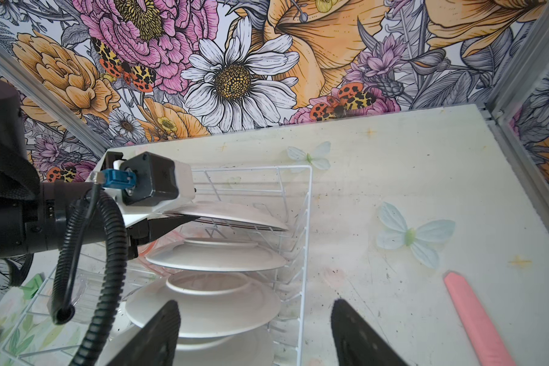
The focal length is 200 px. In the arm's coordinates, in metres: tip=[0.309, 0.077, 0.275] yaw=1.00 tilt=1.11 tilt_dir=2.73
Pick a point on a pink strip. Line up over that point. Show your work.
Pink strip: at (493, 355)
Where the gripper would land: (306, 337)
Error right in the picture ≈ 0.210 m
Error up in the picture ≈ -0.020 m
Picture right, in the arm's axes = (cos(yaw), sin(yaw)) = (cos(1.00), sin(1.00)) = (0.540, 0.841)
Picture up, in the arm's axes = (-sin(yaw), cos(yaw)) = (-0.841, 0.540)
Move = error right · picture right + error up · picture up = 0.210 · (0.540, 0.841) + (-0.020) · (-0.841, 0.540) = (0.130, 0.166) m
New position = tip + move = (0.309, 0.077) + (0.130, 0.166) = (0.439, 0.243) m
Length of the move = √(0.130² + 0.166²) = 0.211 m
Lined up before moving (within 0.02 m)? 0.211 ≥ 0.02, so no
